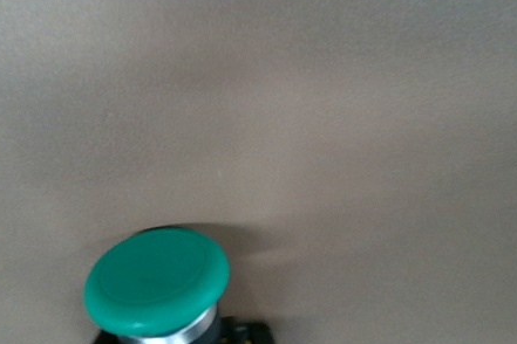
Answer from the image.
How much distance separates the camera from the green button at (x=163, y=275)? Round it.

12 centimeters

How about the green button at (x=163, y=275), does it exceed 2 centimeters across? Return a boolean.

true

